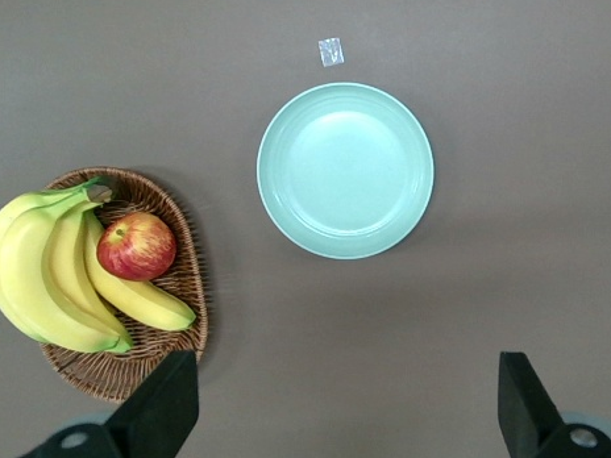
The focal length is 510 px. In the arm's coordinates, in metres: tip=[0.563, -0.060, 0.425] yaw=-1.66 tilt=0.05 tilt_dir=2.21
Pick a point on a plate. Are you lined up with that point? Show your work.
Plate: pixel (344, 154)
Going straight down, the gripper lands at: (387, 179)
Offset right in the picture: about -0.049 m
Offset up in the picture: about 0.029 m
Picture right, in the arm's axes = (cos(yaw), sin(yaw)) = (cos(-1.66), sin(-1.66)) = (-0.089, -0.996)
Picture up, in the arm's axes = (-sin(yaw), cos(yaw)) = (0.996, -0.089)
Move = offset right * picture right + offset up * picture up = -0.049 * (-0.089, -0.996) + 0.029 * (0.996, -0.089) = (0.033, 0.046) m
Goal = tip + move = (0.563, -0.060) + (0.033, 0.046) = (0.596, -0.014) m
Length of the move = sqrt(0.033^2 + 0.046^2) = 0.057 m
Lined up (within 0.02 m)? 0.057 >= 0.02, so no
